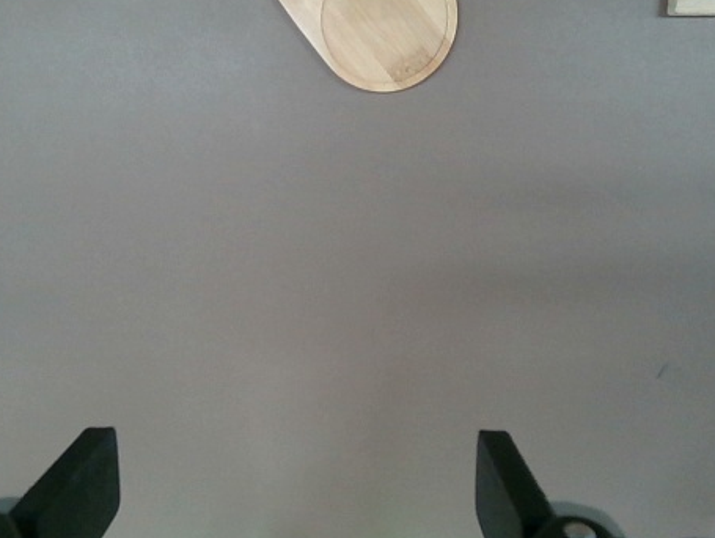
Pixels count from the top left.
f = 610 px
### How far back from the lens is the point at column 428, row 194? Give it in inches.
24.2

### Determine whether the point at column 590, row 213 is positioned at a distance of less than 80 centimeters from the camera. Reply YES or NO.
YES

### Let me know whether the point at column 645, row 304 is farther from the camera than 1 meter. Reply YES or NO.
NO

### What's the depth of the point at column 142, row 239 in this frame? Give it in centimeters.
62.6

